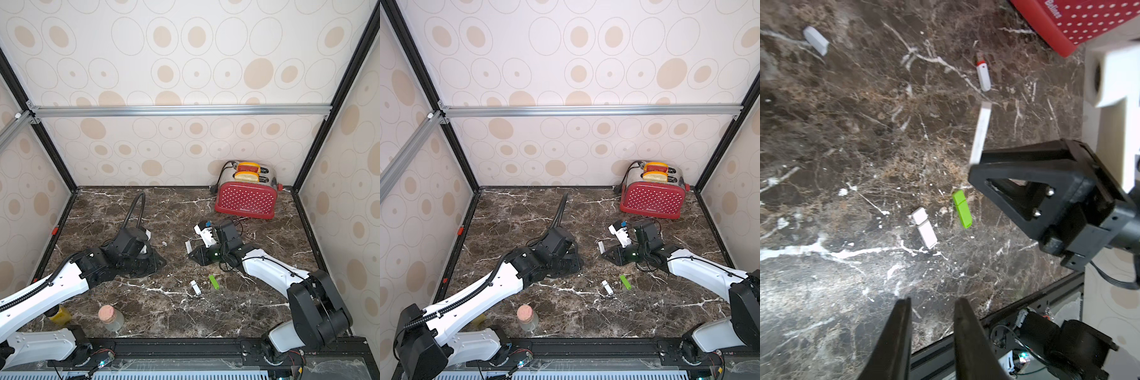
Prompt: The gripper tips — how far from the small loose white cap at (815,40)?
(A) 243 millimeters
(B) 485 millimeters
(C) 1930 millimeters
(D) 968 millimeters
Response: A

